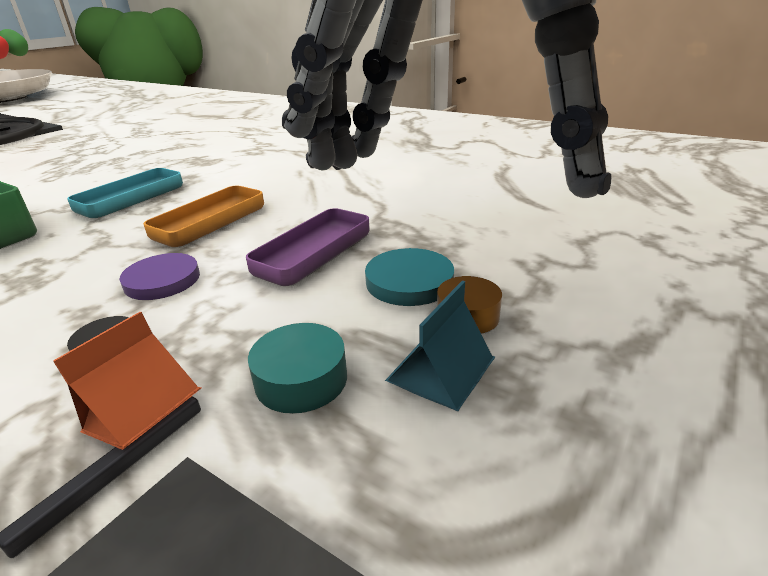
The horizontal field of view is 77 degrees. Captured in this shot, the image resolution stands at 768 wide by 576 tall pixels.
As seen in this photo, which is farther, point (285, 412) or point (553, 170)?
point (553, 170)

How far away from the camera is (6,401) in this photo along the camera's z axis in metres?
0.29

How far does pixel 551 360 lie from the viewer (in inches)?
11.79

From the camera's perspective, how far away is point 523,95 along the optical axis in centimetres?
246.2

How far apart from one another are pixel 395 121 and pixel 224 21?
241.3 cm

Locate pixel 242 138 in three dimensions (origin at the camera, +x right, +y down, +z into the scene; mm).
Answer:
(-231, -244, 787)

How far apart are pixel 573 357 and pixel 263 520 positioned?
0.20 metres

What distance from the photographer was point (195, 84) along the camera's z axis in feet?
10.14

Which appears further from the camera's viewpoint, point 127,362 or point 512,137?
point 512,137

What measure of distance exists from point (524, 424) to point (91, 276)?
370 millimetres

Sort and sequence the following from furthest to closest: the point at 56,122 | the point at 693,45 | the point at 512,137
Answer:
the point at 693,45 > the point at 56,122 > the point at 512,137

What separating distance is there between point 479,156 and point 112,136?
0.63 meters

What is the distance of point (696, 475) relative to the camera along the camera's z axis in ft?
0.74

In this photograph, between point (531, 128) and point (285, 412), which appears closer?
point (285, 412)

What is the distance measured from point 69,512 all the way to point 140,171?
0.54 m

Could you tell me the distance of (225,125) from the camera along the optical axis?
86.9 cm

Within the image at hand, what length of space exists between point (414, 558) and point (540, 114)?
2.59 m

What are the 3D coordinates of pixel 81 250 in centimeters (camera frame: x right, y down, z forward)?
(-28.6, -3.5, 45.6)

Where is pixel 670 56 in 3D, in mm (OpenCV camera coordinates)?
(1223, -988, 2059)

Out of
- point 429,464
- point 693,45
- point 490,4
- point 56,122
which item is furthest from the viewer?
point 490,4

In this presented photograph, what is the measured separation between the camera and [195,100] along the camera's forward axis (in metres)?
1.09

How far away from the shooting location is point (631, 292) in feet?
1.18

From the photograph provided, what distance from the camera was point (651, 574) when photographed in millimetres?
190
